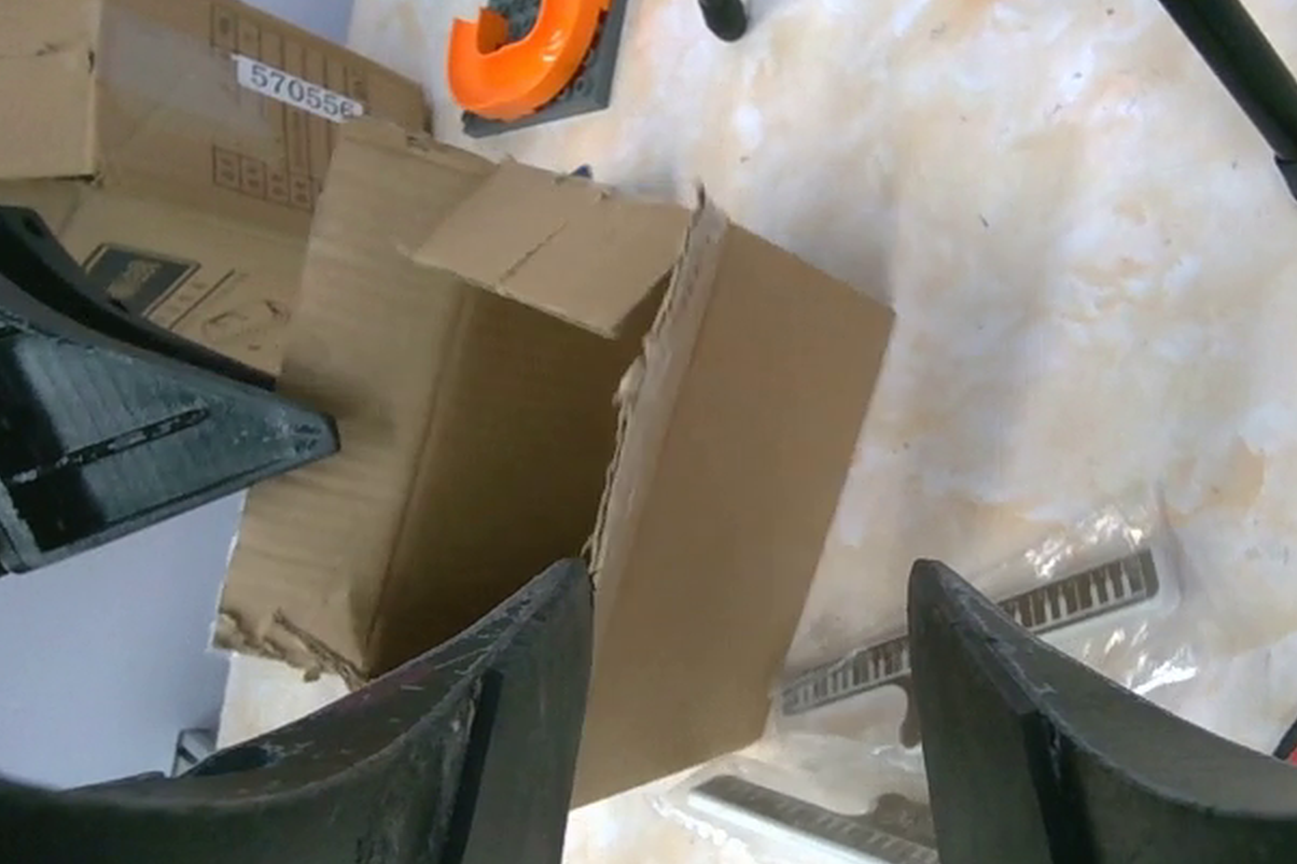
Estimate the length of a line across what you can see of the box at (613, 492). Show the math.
True size ≈ 18.2 cm
Endpoints: (284, 390), (816, 556)
Size in the image = √((816 − 284)² + (556 − 390)²) = 557 px
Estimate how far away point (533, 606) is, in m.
0.12
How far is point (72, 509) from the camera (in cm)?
25.5
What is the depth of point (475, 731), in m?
0.09
